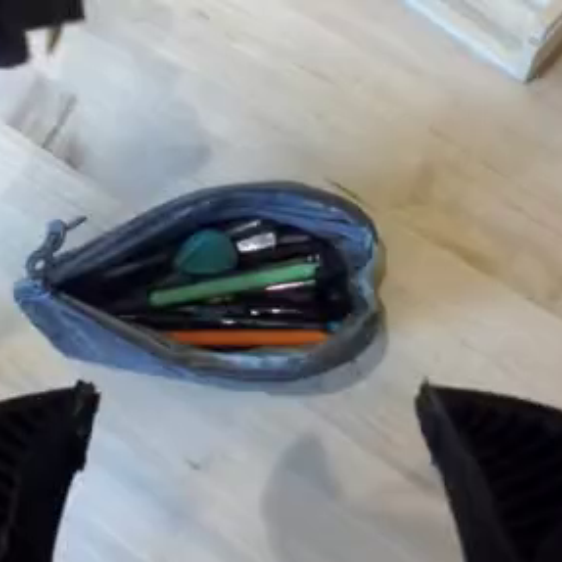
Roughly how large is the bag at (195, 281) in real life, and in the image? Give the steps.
Physical size ≈ 21.8 cm
Endpoints: (18, 281), (374, 281)
Size in pixels = 374 - 18 = 356 px
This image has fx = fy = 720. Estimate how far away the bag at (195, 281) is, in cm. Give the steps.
Distance from the camera = focal length · physical size / size in pixels = 720 · 21.8 / 356 = 44.1 cm
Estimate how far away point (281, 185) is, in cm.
41.2
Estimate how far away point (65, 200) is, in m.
0.53
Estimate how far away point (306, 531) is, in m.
0.47
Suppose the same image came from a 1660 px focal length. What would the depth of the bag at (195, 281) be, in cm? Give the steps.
Distance from the camera = focal length · physical size / size in pixels = 1660 · 21.8 / 356 = 101.7 cm
